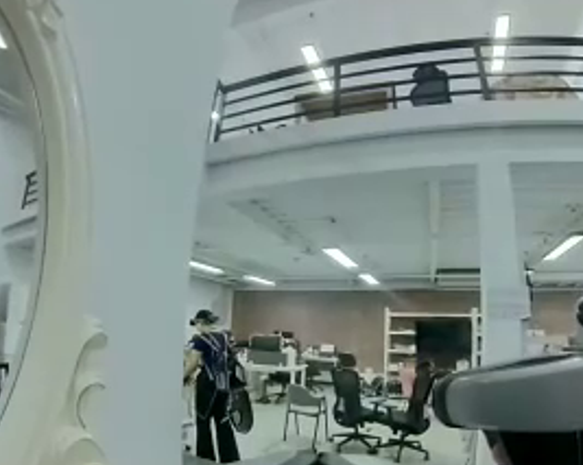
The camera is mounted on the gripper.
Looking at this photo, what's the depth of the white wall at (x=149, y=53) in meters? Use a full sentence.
The z-distance from the camera to the white wall at (x=149, y=53) is 0.50 metres.
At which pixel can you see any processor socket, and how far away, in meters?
I don't see any processor socket in this image.
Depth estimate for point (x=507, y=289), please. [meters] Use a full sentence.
The camera sees point (x=507, y=289) at a depth of 1.87 metres.
